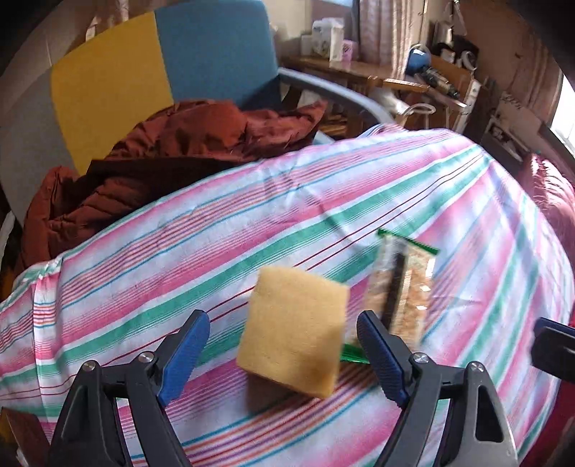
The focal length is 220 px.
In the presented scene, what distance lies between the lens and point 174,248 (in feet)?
0.588

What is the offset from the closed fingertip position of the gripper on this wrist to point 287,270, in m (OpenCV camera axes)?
(0.003, -0.023, 0.001)

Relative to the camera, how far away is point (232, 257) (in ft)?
0.573

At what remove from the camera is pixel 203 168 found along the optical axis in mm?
261

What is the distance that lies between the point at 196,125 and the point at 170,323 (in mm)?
285

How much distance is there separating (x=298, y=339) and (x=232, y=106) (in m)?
0.359

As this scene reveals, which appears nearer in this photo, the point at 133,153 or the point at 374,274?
the point at 374,274

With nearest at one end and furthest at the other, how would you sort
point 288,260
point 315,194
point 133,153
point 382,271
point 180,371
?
point 180,371, point 382,271, point 288,260, point 315,194, point 133,153

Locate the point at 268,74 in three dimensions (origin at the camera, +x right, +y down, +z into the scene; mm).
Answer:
(-47, -607, 582)

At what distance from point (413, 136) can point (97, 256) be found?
512 mm

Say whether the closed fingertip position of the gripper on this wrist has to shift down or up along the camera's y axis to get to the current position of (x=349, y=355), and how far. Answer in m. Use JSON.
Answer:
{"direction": "down", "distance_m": 0.032}

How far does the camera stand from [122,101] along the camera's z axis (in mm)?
407

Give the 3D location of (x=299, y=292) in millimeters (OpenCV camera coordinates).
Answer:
(10, 24, 124)

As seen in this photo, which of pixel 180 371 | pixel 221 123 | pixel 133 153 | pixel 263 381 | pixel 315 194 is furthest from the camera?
pixel 221 123

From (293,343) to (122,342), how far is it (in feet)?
0.445

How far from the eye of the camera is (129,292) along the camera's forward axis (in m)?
0.153

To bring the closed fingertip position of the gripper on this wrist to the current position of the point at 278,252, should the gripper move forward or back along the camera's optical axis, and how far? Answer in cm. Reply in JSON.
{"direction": "forward", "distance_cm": 4.7}

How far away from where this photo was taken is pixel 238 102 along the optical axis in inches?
23.82

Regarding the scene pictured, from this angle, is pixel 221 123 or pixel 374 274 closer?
pixel 374 274

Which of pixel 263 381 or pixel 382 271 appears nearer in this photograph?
pixel 263 381

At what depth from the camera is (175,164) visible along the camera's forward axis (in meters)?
0.256

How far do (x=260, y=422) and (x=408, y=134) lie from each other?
1.523ft

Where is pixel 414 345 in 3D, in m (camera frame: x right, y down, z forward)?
(0.088, 0.063, 0.119)

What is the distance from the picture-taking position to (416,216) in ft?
0.671

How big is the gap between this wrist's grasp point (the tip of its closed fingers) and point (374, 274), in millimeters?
73

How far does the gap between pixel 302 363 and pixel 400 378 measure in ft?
0.174

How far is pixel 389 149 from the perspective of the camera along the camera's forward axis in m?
0.278
